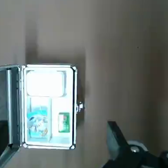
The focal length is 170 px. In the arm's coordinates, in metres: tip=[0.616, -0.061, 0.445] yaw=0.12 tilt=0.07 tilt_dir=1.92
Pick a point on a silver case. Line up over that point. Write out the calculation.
Silver case: at (43, 106)
Where the gripper would land: (68, 79)
Error right in the picture ≈ -0.081 m
Error up in the picture ≈ -0.085 m
Picture right, in the arm's axes = (cos(yaw), sin(yaw)) = (cos(0.12), sin(0.12)) = (0.993, 0.120)
Picture up, in the arm's axes = (-sin(yaw), cos(yaw)) = (-0.120, 0.993)
Move = error right × picture right + error up × picture up = -0.081 × (0.993, 0.120) + (-0.085) × (-0.120, 0.993) = (-0.070, -0.094) m
New position = tip + move = (0.616, -0.061) + (-0.070, -0.094) = (0.546, -0.155) m
Distance to move = √((-0.070)² + (-0.094)²) = 0.117 m
Lined up before moving (within 0.02 m)? 0.117 ≥ 0.02, so no
